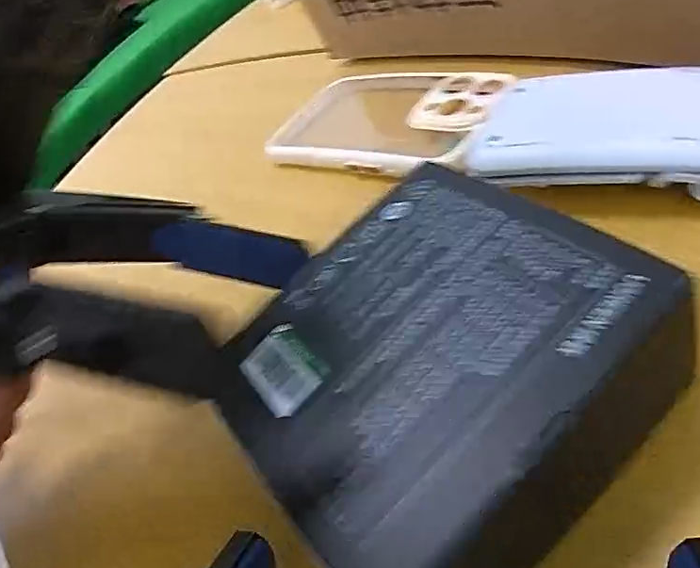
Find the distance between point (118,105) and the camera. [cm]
I'd say 102.6 centimeters.
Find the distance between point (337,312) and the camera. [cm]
I'd say 15.1 centimeters.
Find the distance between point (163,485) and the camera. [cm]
I'd say 21.5 centimeters.
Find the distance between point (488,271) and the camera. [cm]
I'd say 13.4 centimeters.
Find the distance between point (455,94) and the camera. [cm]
I'd say 26.5 centimeters.
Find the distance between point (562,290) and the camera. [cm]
I'd say 12.0 centimeters.
